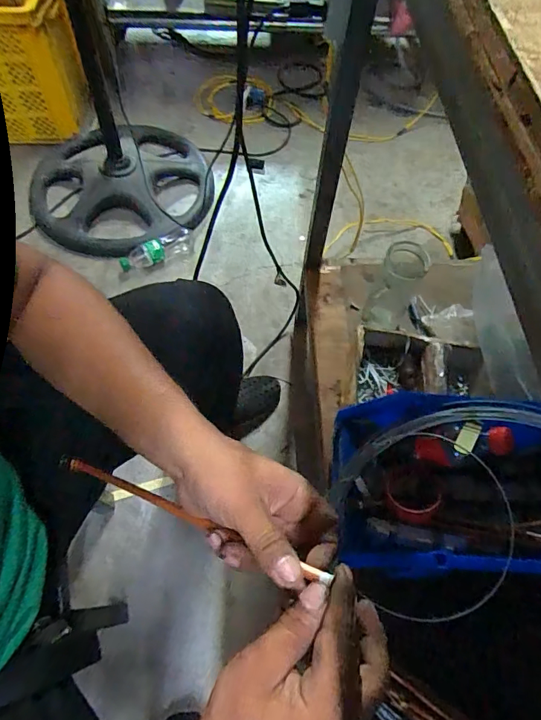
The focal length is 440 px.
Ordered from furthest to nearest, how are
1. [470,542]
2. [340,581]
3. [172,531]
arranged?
[172,531] > [470,542] > [340,581]

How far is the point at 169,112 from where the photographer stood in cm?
141.4

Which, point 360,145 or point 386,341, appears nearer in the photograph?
point 386,341

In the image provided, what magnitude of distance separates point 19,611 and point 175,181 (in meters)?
1.092

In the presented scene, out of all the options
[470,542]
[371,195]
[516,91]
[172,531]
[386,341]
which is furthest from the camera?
[371,195]

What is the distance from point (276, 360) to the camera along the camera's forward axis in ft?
3.298

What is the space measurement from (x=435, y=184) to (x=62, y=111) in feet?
3.507

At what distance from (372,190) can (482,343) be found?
73.3 centimetres

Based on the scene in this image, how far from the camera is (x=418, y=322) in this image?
0.819m

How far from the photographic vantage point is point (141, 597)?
2.584 ft

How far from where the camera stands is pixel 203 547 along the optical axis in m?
0.828

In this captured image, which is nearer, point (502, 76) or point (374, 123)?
point (502, 76)

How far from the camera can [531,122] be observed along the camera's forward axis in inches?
5.36

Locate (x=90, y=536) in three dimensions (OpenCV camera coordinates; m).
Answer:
(-0.330, 0.325, 0.814)

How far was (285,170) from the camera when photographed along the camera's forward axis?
1.264m

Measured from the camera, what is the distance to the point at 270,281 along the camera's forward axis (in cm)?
111.4

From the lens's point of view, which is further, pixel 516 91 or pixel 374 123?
pixel 374 123

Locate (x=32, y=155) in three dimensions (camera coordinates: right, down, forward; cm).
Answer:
(-63.2, -54.4, 117.8)

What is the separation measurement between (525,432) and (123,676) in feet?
2.407

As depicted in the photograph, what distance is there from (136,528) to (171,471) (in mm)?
584

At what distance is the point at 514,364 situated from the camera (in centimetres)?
66.4

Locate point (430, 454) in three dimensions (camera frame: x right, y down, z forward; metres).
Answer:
(0.203, 0.120, 0.564)

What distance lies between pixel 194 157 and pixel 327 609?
120.7 cm
